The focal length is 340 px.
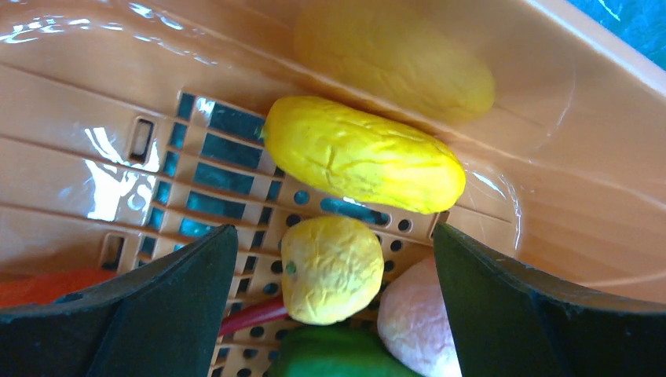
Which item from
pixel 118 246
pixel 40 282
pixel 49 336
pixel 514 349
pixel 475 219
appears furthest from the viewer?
pixel 475 219

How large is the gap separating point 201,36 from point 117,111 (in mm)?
56

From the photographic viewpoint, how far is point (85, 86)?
15.9 centimetres

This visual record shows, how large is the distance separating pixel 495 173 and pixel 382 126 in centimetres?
12.0

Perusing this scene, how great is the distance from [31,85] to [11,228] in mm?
69

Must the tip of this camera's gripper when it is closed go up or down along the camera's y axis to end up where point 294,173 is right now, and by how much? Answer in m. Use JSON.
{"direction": "up", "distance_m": 0.027}

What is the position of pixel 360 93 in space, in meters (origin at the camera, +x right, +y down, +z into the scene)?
(0.011, -0.048, 0.170)

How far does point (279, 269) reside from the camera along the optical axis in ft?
0.70

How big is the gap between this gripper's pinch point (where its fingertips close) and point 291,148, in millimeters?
44

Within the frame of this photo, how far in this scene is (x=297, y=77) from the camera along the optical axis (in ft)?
0.59

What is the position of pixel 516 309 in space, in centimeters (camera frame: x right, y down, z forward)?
(4.2, 2.8, 8.0)

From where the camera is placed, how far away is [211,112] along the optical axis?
7.06 inches

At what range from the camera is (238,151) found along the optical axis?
18.8 centimetres

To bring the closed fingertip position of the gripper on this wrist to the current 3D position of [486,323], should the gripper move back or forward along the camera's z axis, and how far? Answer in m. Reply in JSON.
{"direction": "back", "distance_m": 0.054}

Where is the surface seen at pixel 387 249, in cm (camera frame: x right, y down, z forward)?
(3.4, 4.2, 23.6)

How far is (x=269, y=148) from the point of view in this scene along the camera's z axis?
0.17 meters

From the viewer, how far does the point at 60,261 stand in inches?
6.79

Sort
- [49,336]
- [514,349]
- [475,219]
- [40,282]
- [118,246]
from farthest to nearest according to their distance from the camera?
[475,219], [118,246], [40,282], [514,349], [49,336]

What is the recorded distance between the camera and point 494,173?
24.4 cm

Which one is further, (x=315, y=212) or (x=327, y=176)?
(x=315, y=212)

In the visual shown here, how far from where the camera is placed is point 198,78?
0.570 ft

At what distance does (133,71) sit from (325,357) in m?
0.18

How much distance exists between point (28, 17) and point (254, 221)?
13.8cm

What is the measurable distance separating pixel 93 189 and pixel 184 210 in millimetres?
44

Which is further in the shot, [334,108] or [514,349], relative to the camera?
[334,108]

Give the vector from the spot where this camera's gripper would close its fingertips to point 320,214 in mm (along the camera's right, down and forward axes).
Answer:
(-9, -3, 66)
